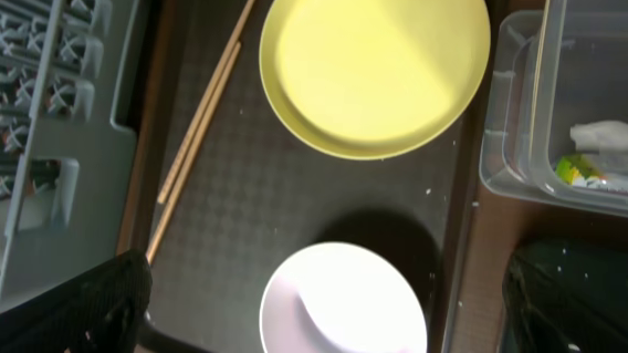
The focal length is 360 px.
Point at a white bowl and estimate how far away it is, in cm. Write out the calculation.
Pixel: (341, 307)
Opposite edges: (262, 297), (416, 297)
Apparent size = 416 − 262 = 154 px
Physical size ≈ 11.3 cm
Distance from the camera = focal length × physical size ÷ apparent size = 360 × 11.3 ÷ 154 = 26.4 cm
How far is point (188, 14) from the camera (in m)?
0.36
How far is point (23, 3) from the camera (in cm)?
40.9
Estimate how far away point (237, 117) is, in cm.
33.8
